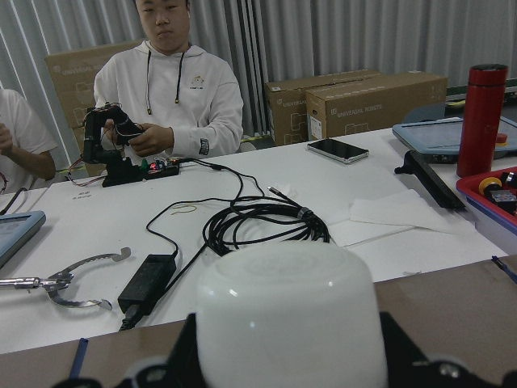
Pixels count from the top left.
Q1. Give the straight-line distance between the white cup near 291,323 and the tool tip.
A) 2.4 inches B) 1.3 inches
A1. A

